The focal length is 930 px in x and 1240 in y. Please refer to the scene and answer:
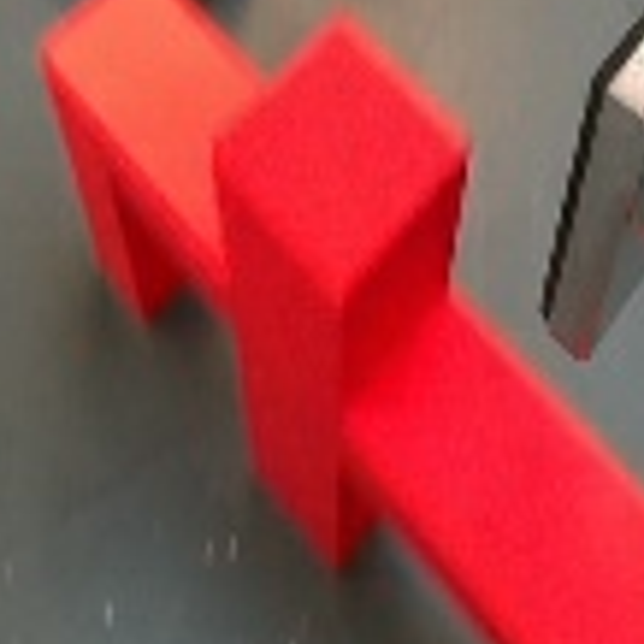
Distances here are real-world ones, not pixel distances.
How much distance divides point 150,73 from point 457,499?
3.71 inches

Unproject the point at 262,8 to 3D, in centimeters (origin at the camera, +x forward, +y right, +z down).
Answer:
(29.2, -1.9, -7.5)

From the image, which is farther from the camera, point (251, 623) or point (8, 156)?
point (8, 156)

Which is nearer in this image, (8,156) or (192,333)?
(192,333)

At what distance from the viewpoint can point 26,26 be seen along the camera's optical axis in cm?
29.0

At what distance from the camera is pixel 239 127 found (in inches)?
5.89

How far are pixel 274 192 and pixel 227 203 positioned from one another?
1.2 cm

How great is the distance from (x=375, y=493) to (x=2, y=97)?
0.169 meters

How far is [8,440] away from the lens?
239 mm

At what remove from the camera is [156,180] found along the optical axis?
186 mm

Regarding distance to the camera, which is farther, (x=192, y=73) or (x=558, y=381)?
(x=558, y=381)

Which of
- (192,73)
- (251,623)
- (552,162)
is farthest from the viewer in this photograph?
(552,162)

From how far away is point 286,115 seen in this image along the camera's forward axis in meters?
0.150

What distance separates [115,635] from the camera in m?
0.220

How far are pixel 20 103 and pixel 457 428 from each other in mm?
174

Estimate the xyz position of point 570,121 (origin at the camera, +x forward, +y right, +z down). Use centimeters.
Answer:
(27.4, 7.4, -4.5)

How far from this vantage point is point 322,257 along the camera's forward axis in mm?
140

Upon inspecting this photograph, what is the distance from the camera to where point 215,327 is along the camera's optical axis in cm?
25.0

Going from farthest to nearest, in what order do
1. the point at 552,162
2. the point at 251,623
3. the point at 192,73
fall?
the point at 552,162 > the point at 251,623 > the point at 192,73

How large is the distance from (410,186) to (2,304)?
0.490 feet

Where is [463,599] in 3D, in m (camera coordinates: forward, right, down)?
(0.164, 0.025, 0.037)

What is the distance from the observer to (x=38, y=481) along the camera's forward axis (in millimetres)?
235

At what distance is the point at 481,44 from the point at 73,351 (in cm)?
14.1
